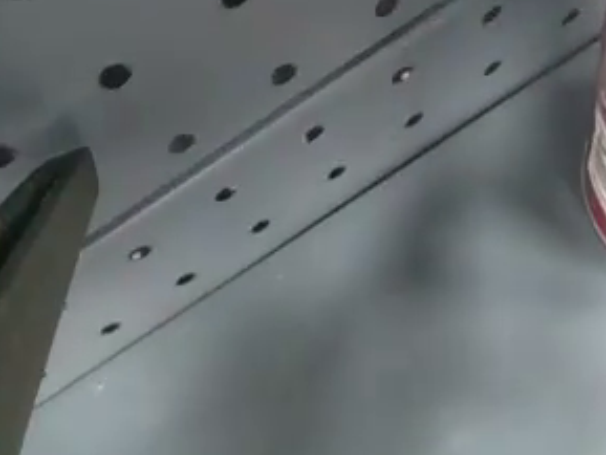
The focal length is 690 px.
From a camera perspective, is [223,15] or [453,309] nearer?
[223,15]

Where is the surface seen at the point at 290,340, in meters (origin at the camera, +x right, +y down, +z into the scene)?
(-0.003, 0.031, 0.187)

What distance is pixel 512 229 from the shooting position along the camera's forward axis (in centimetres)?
18.0

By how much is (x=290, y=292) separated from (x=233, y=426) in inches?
1.53

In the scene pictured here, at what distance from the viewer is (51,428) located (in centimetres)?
19.7

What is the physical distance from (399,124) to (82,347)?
0.103m

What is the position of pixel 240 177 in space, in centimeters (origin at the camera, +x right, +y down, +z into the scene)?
(-1.5, -1.2, 16.1)

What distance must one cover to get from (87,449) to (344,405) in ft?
0.244

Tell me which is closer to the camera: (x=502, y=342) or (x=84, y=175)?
(x=84, y=175)

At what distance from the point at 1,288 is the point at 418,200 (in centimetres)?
12.4

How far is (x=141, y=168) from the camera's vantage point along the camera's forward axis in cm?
14.3

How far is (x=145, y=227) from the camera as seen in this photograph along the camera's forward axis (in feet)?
0.522

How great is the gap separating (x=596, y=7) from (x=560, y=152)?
3.8 cm

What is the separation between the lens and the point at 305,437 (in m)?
0.177

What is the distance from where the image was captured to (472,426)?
167 millimetres

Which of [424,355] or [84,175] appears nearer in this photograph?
[84,175]

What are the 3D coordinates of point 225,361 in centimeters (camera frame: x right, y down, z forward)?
(-2.1, 3.7, 18.9)

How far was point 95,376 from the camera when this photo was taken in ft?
0.652

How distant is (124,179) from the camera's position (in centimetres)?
14.4

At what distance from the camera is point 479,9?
0.511 feet
